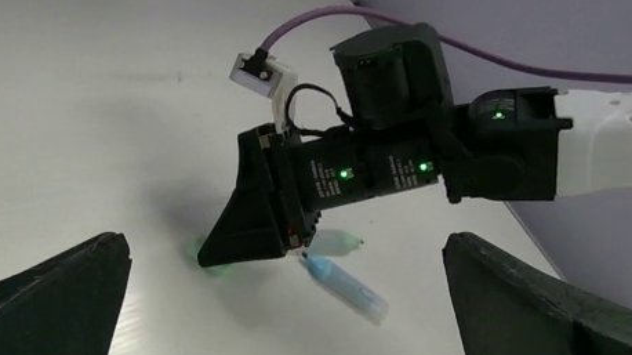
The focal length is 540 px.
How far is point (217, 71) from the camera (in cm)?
63.0
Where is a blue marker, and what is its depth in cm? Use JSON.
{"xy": [324, 271], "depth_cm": 52.2}
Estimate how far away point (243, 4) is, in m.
0.75
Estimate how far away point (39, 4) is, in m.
0.54
